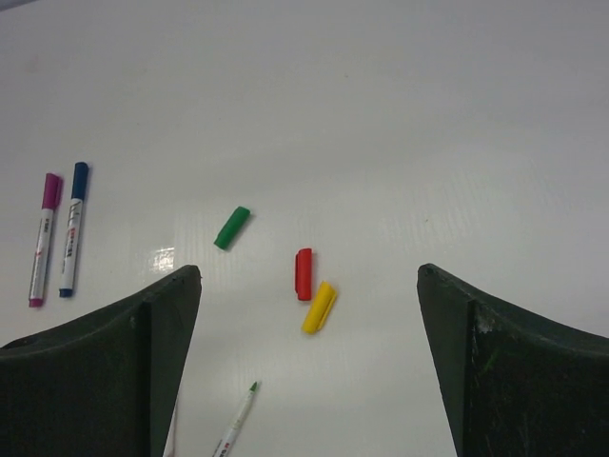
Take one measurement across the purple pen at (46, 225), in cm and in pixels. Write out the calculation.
True size ≈ 13.7 cm
Edge pixels: (35, 306), (54, 175)
Size in the image = sqrt((54 - 35)^2 + (306 - 175)^2) = 132 px
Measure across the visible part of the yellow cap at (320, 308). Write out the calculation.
True size ≈ 4.1 cm
Edge pixels: (309, 333), (331, 285)
Size in the image = sqrt((331 - 309)^2 + (333 - 285)^2) = 53 px
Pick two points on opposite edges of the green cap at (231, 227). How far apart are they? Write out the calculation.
True size ≈ 4.1 cm
Edge pixels: (218, 247), (245, 208)
Size in the image = sqrt((245 - 218)^2 + (247 - 208)^2) = 47 px
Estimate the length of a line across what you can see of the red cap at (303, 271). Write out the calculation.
True size ≈ 4.1 cm
Edge pixels: (303, 248), (303, 300)
Size in the image = 300 - 248 = 52 px
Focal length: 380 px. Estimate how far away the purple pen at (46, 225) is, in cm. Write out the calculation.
Distance = focal length * true size / size in the image = 380 * 13.7 / 132 = 39.4 cm
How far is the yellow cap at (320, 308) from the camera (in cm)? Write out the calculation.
Distance = focal length * true size / size in the image = 380 * 4.1 / 53 = 29.4 cm
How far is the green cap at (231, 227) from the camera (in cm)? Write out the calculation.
Distance = focal length * true size / size in the image = 380 * 4.1 / 47 = 33.1 cm
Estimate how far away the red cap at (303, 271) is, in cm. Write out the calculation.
Distance = focal length * true size / size in the image = 380 * 4.1 / 52 = 30.0 cm
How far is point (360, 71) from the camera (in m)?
0.360
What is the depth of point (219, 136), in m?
0.372
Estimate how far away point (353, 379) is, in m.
0.278
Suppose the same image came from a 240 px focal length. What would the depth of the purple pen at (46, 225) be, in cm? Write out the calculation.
Distance = focal length * true size / size in the image = 240 * 13.7 / 132 = 24.9 cm
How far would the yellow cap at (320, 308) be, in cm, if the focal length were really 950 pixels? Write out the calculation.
Distance = focal length * true size / size in the image = 950 * 4.1 / 53 = 73.5 cm
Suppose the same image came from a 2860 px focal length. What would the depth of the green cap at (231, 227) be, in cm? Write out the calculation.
Distance = focal length * true size / size in the image = 2860 * 4.1 / 47 = 249.5 cm
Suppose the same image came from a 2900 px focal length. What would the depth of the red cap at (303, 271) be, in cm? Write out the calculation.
Distance = focal length * true size / size in the image = 2900 * 4.1 / 52 = 228.7 cm
